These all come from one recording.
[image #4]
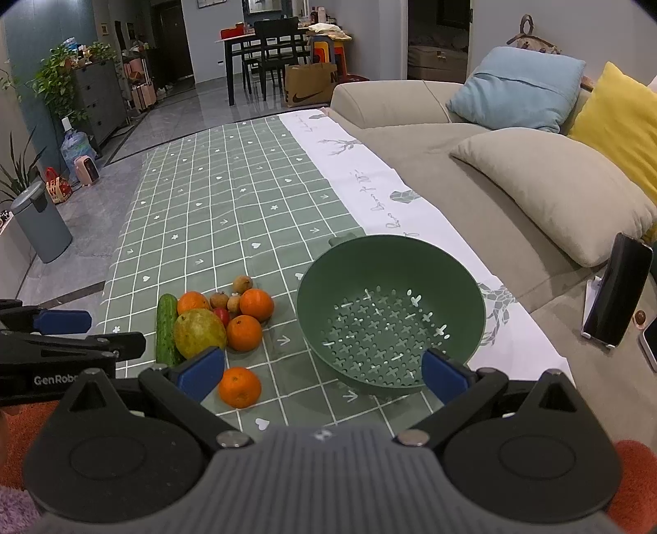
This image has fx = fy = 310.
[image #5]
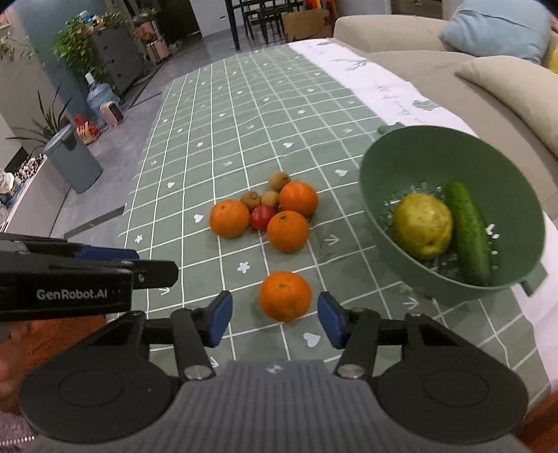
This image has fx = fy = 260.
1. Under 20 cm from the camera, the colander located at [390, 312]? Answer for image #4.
Nope.
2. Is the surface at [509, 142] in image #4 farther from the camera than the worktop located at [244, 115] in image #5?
Yep.
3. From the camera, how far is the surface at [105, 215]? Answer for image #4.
Approximately 142.0 cm.
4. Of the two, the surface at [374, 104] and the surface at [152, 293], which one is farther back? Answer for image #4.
The surface at [374, 104].
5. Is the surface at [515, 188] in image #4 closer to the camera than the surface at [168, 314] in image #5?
Nope.
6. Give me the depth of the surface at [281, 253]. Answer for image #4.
Approximately 47.5 cm.
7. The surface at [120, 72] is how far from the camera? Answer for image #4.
Approximately 300.2 cm.
